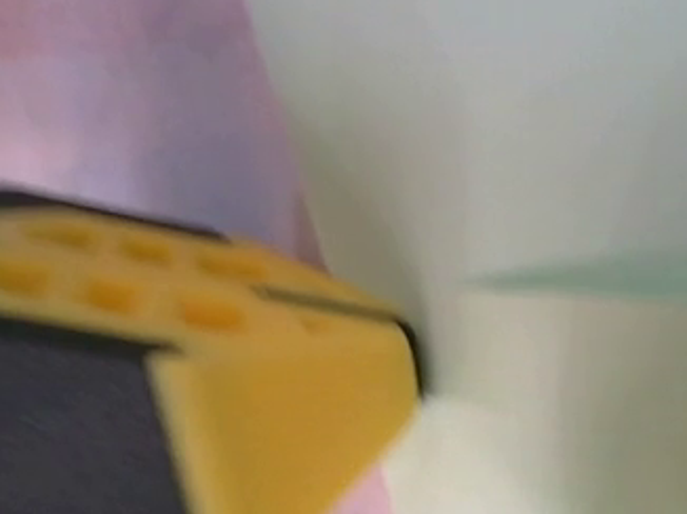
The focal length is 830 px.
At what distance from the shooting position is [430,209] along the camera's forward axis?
0.365ft

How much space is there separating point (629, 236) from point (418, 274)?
3.6 cm

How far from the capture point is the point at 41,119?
0.23 metres

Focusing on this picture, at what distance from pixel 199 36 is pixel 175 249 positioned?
0.147ft

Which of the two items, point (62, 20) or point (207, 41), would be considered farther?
point (62, 20)

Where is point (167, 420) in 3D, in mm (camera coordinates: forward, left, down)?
(92, 19, 18)

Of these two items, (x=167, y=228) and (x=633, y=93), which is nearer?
(x=633, y=93)

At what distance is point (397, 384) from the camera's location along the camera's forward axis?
4.48 inches

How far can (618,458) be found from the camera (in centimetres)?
9.4

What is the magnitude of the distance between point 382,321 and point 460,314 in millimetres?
11

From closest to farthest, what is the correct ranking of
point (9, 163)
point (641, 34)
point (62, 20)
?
point (641, 34) → point (62, 20) → point (9, 163)

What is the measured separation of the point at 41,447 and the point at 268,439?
0.03 m

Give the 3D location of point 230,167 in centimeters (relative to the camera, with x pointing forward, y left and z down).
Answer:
(15.3, 2.0, -1.6)

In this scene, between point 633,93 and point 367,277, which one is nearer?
point 633,93

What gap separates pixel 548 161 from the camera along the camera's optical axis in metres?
0.09

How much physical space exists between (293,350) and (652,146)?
0.155ft

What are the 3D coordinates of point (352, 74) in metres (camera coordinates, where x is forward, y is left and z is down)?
(0.118, -0.002, -0.025)

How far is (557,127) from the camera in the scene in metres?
0.09

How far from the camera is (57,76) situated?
0.21 metres

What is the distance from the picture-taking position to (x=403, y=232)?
0.12 m

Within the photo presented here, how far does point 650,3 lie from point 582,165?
0.060ft

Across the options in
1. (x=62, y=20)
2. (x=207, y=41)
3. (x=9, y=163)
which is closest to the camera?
(x=207, y=41)

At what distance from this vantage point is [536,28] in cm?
9.0
